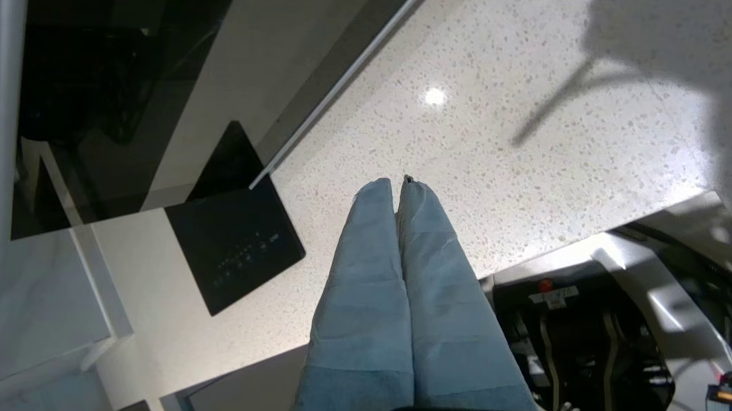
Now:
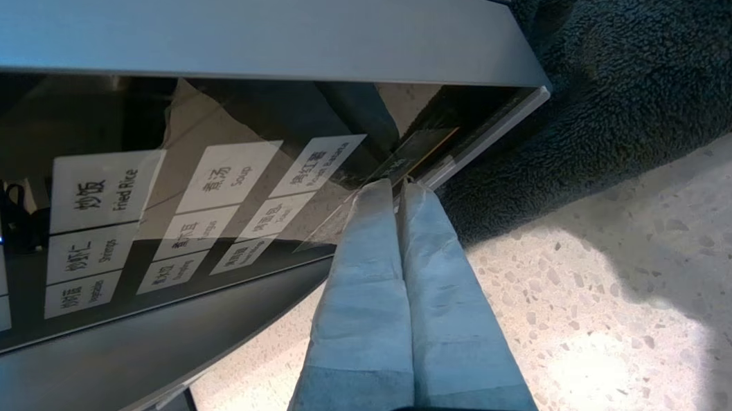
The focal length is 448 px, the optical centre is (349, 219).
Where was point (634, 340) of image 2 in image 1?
out of view
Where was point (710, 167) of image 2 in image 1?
out of view
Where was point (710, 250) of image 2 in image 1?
out of view
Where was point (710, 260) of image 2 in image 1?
out of view
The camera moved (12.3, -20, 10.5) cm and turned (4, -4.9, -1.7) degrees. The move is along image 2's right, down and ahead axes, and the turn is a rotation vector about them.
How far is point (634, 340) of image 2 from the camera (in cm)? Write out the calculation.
Match in image 1: out of view, so can't triangulate
Depth: about 13.0 cm
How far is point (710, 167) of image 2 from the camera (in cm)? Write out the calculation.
Match in image 1: out of view, so can't triangulate
Depth: about 11.0 cm
